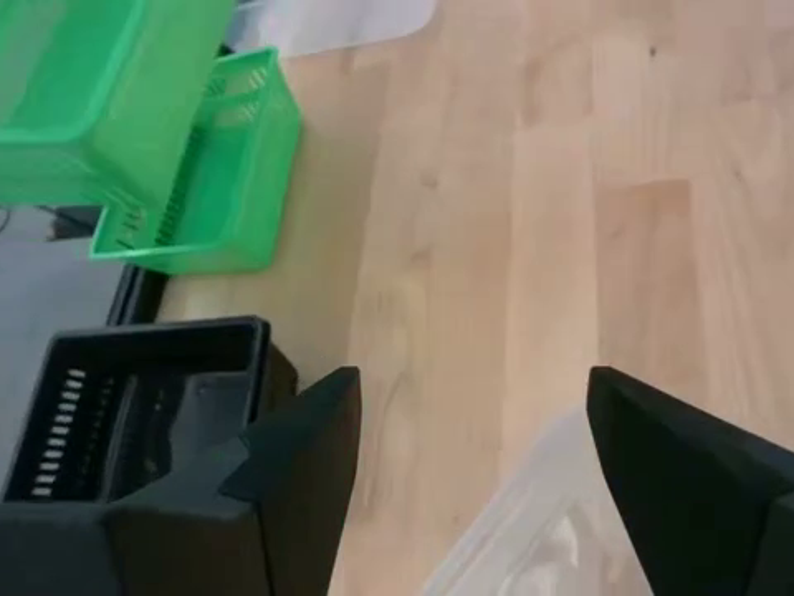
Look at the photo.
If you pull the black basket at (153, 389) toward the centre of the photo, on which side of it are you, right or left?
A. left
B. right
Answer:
B
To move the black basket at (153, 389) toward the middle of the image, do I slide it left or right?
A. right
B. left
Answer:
A
